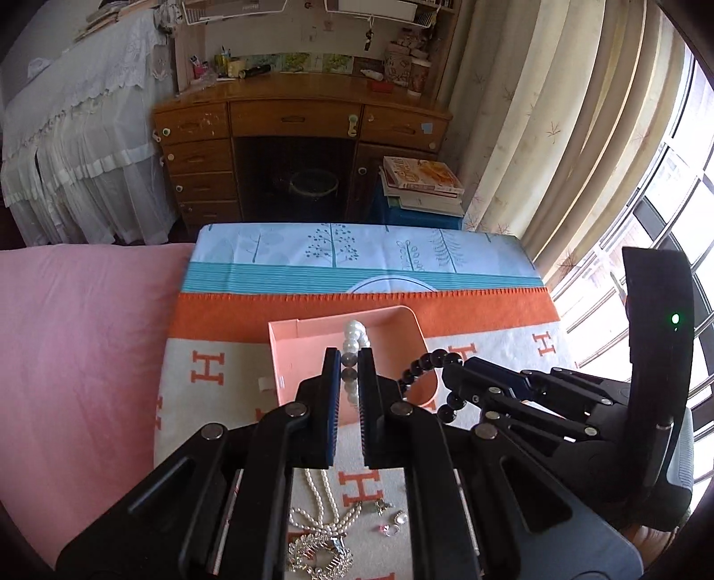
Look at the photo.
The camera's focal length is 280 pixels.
> Please report the distance between the lens and the spot at (x=417, y=268). [mm] Roughly is fine. Tell me briefly.
The spot at (x=417, y=268) appears at a camera distance of 451 mm.
> Estimate how far from the lens the spot at (x=339, y=79) is. [mm] Roughly is fine. Tell me briefly.
From the lens, the spot at (x=339, y=79) is about 1022 mm away.
> If I'm looking through this camera, how far away is the spot at (x=554, y=361) (mm)? Roughly is fine. Tell me briefly.
In this image, the depth of the spot at (x=554, y=361) is roughly 363 mm.
> the depth at the spot at (x=529, y=415) (mm)? Roughly is fine. Tell me briefly.
The distance between the lens and the spot at (x=529, y=415) is 91 mm.
> How far away does the spot at (x=299, y=143) sit from the point where this was shot (mm)? Roughly is fine. Tell me briefly.
Looking through the camera, the spot at (x=299, y=143) is about 1184 mm away.
